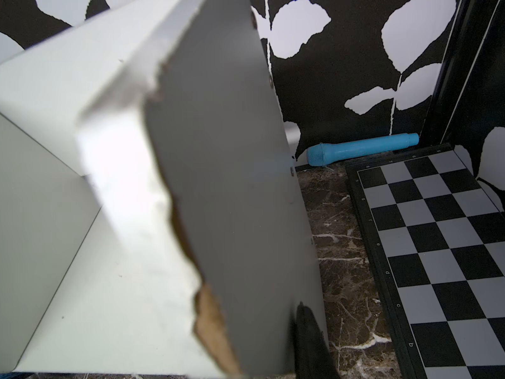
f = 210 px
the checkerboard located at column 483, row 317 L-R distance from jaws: right: 24 cm
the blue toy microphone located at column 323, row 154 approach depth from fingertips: 39 cm
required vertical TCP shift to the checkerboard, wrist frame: down: 14 cm
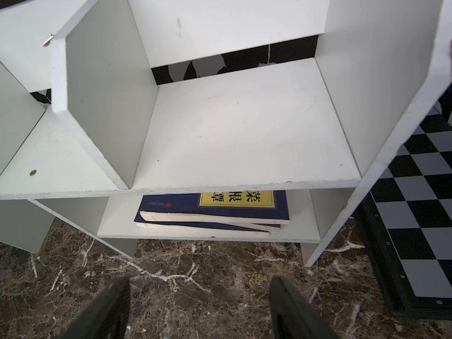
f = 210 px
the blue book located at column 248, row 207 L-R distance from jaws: right: 6 cm
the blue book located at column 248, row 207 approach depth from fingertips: 15 cm
